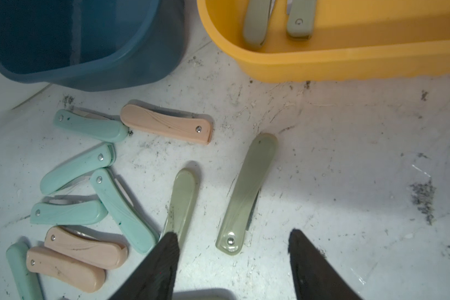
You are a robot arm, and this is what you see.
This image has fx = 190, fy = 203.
fingertip distance (the tabletop olive knife near x=246, y=192): 63 millimetres
